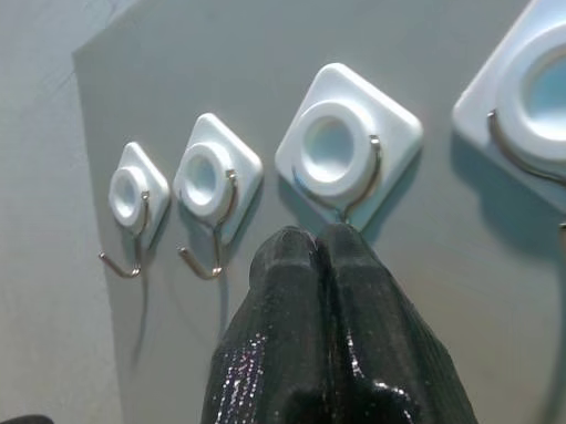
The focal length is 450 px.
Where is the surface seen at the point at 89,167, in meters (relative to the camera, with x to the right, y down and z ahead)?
(-0.115, -0.026, 0.267)

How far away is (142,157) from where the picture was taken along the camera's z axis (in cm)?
21.2

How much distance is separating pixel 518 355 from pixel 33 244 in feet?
1.15

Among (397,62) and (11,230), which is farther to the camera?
(11,230)

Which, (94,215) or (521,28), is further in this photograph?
(94,215)

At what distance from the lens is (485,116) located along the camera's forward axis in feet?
0.36

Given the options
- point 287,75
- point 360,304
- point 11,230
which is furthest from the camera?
point 11,230

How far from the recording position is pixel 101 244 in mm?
268

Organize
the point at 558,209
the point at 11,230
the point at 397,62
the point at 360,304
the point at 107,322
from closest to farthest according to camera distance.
the point at 360,304 < the point at 558,209 < the point at 397,62 < the point at 107,322 < the point at 11,230

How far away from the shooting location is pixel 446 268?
0.12 m

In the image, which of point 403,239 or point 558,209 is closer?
point 558,209

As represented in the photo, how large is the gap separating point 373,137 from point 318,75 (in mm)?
31

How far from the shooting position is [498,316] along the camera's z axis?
0.12 meters

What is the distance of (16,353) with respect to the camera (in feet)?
1.30

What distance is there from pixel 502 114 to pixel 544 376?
0.06 metres

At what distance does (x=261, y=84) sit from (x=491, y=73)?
0.270 ft

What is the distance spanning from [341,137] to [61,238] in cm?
25.1

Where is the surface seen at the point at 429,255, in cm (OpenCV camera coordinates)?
(4.1, 1.2, 12.6)

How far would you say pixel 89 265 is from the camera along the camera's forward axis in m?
0.28

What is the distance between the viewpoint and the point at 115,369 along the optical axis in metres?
0.27

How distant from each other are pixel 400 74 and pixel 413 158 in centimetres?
2.4

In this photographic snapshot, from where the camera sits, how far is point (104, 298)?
0.885ft

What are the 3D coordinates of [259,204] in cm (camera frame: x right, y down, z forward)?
(-0.9, -0.3, 17.3)
